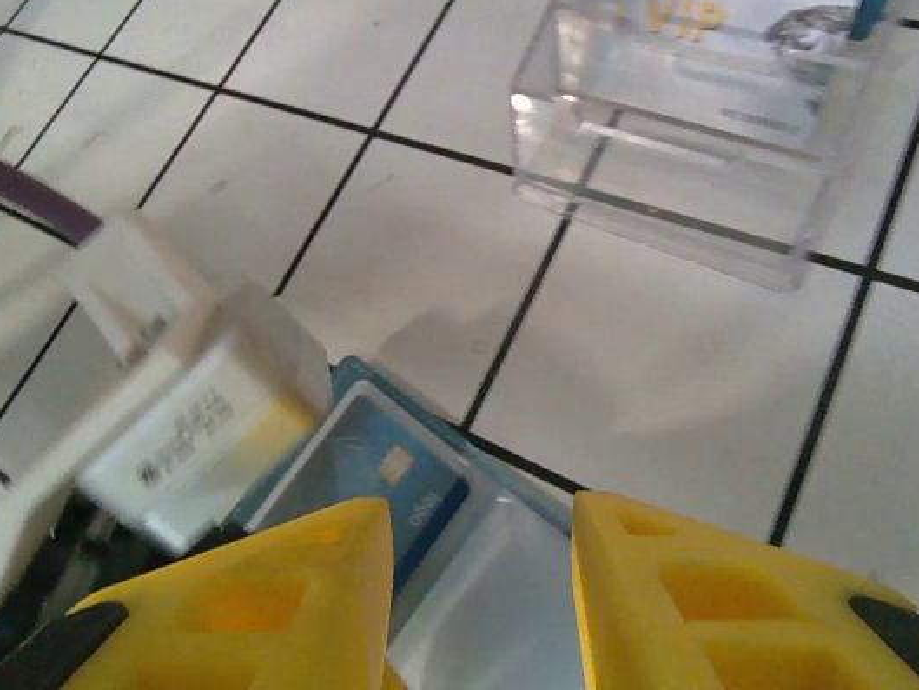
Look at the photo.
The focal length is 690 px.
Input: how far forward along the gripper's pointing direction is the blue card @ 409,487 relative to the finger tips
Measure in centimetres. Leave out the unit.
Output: 10.0
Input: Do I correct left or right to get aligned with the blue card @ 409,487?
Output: left
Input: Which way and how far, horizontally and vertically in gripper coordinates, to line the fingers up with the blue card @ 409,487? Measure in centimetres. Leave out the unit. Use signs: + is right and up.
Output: -2.0, -8.6
